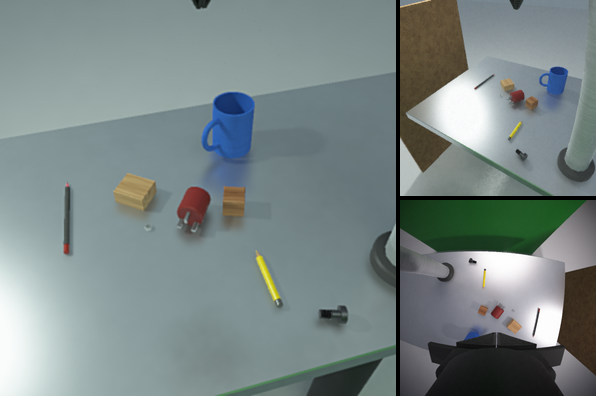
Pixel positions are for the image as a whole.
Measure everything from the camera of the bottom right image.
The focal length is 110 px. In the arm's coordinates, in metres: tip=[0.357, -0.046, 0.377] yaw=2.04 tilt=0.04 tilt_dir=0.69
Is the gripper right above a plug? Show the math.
Plug: at (497, 311)
Going straight down, the gripper lands at: (496, 304)
Offset right in the image ≈ 0.005 m
Offset up in the image ≈ -0.024 m
Image right, in the arm's axes = (cos(yaw), sin(yaw)) = (cos(2.04), sin(2.04)) = (-0.452, 0.892)
Image up, in the arm's axes = (-sin(yaw), cos(yaw)) = (-0.892, -0.452)
Move = offset right × image right + offset up × image up = 0.005 × (-0.452, 0.892) + (-0.024) × (-0.892, -0.452) = (0.019, 0.015) m
New position = tip + move = (0.357, -0.046) + (0.019, 0.015) = (0.376, -0.031) m
Length of the move = √(0.019² + 0.015²) = 0.024 m
Lined up (within 0.02 m)? 0.024 ≥ 0.02, so no
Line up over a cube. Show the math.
Cube: at (482, 310)
Going straight down, the gripper lands at: (496, 304)
Offset right in the image ≈ -0.056 m
Offset up in the image ≈ -0.022 m
Image right, in the arm's axes = (cos(yaw), sin(yaw)) = (cos(2.04), sin(2.04)) = (-0.452, 0.892)
Image up, in the arm's axes = (-sin(yaw), cos(yaw)) = (-0.892, -0.452)
Move = offset right × image right + offset up × image up = -0.056 × (-0.452, 0.892) + (-0.022) × (-0.892, -0.452) = (0.045, -0.040) m
New position = tip + move = (0.357, -0.046) + (0.045, -0.040) = (0.402, -0.086) m
Length of the move = √(0.045² + (-0.040)²) = 0.060 m
Lined up to begin with (within 0.02 m)? 0.060 ≥ 0.02, so no
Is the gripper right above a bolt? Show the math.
Bolt: at (472, 261)
Going straight down, the gripper lands at: (496, 304)
Offset right in the image ≈ -0.111 m
Offset up in the image ≈ 0.188 m
Image right, in the arm's axes = (cos(yaw), sin(yaw)) = (cos(2.04), sin(2.04)) = (-0.452, 0.892)
Image up, in the arm's axes = (-sin(yaw), cos(yaw)) = (-0.892, -0.452)
Move = offset right × image right + offset up × image up = -0.111 × (-0.452, 0.892) + 0.188 × (-0.892, -0.452) = (-0.118, -0.184) m
New position = tip + move = (0.357, -0.046) + (-0.118, -0.184) = (0.239, -0.230) m
Length of the move = √((-0.118)² + (-0.184)²) = 0.219 m
Lined up (within 0.02 m)? 0.219 ≥ 0.02, so no
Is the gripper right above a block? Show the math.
Block: at (514, 326)
Going straight down, the gripper lands at: (496, 304)
Offset right in the image ≈ 0.078 m
Offset up in the image ≈ -0.092 m
Image right, in the arm's axes = (cos(yaw), sin(yaw)) = (cos(2.04), sin(2.04)) = (-0.452, 0.892)
Image up, in the arm's axes = (-sin(yaw), cos(yaw)) = (-0.892, -0.452)
Move = offset right × image right + offset up × image up = 0.078 × (-0.452, 0.892) + (-0.092) × (-0.892, -0.452) = (0.047, 0.111) m
New position = tip + move = (0.357, -0.046) + (0.047, 0.111) = (0.404, 0.065) m
Length of the move = √(0.047² + 0.111²) = 0.121 m
Lined up (within 0.02 m)? 0.121 ≥ 0.02, so no
